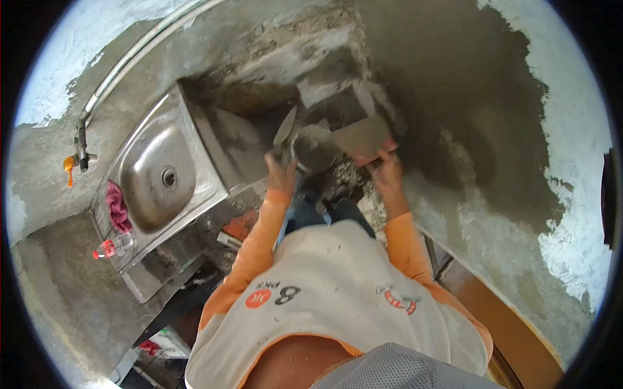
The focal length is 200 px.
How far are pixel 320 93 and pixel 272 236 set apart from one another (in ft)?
2.96

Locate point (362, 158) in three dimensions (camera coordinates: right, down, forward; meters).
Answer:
(0.131, -0.108, 0.515)

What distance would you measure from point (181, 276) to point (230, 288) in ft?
4.05

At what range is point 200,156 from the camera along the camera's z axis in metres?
0.53

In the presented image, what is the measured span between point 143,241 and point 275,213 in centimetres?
62.7

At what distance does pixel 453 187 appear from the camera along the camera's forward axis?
55.7 cm

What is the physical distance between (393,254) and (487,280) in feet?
1.60

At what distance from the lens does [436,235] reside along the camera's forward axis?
0.90 m

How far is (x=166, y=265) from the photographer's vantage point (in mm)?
1026

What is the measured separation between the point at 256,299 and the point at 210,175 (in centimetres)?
41.5

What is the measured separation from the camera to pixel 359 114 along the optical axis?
127.0 cm

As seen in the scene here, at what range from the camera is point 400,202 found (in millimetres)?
470

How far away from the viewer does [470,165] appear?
423 millimetres

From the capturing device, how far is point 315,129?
1.18 meters

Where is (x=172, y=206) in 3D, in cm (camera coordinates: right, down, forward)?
(-62.4, 3.2, 72.6)

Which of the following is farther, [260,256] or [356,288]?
[260,256]

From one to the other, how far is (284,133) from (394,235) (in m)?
0.41

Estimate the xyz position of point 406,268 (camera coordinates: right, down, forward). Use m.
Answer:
(0.216, 0.161, 0.406)

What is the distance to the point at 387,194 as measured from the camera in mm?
488
